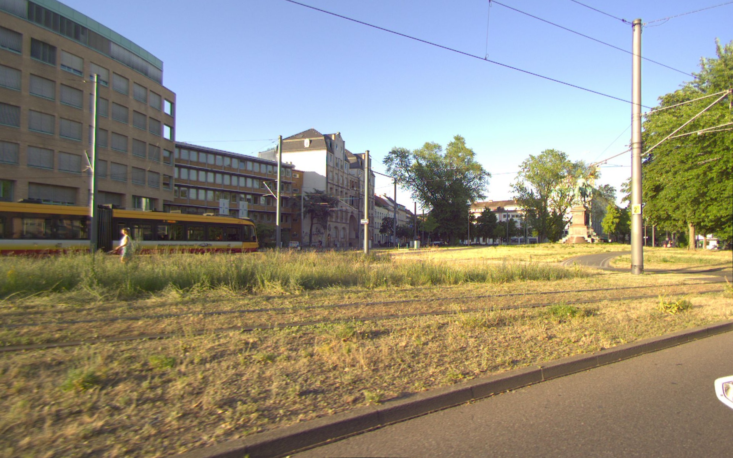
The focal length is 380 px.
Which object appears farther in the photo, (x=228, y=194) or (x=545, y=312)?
(x=228, y=194)

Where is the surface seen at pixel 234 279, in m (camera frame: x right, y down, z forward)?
(-3.31, 1.14, 9.27)

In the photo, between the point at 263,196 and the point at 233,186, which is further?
the point at 263,196

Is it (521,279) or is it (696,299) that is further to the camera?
(521,279)

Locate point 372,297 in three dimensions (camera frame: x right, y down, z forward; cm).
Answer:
(6, 144, 857)

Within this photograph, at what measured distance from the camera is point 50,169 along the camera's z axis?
1554 inches

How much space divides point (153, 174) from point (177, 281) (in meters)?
51.0

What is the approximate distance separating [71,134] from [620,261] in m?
53.4

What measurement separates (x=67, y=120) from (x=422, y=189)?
53.5 meters

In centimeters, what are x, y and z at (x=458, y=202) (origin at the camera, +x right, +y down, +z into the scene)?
(1669, -523, 7004)

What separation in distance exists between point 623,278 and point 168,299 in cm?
1501

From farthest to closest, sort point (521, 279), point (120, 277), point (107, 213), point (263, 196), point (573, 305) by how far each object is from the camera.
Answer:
point (263, 196) → point (107, 213) → point (521, 279) → point (120, 277) → point (573, 305)

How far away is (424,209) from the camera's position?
74922mm

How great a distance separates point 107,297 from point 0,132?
42480mm

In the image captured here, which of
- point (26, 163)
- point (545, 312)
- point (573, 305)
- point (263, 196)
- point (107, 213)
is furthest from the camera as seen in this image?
point (263, 196)

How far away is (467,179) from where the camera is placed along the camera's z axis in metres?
77.3

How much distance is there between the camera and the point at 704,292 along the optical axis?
409 inches

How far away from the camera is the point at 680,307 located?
7.49 metres

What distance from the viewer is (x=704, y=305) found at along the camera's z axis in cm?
771

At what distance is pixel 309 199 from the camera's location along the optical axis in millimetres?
72421

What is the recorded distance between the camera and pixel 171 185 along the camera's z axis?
55.7m

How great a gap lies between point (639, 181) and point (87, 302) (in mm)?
48808

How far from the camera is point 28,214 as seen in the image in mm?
22302
